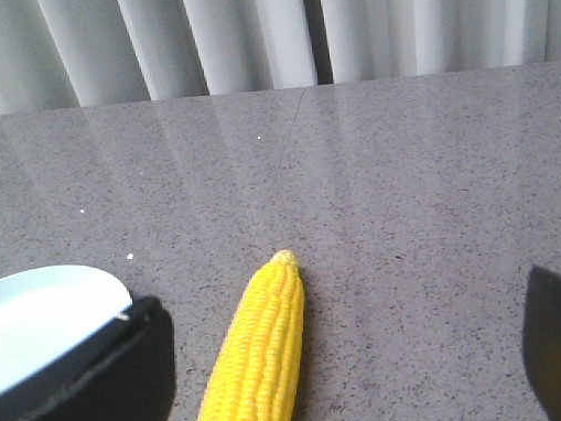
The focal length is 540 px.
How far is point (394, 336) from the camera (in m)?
0.362
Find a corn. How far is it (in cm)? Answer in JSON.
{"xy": [255, 363], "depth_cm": 30.1}
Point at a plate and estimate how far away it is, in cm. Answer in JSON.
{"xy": [42, 322], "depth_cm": 41.7}
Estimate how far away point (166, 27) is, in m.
0.727
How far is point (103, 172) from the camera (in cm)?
60.9
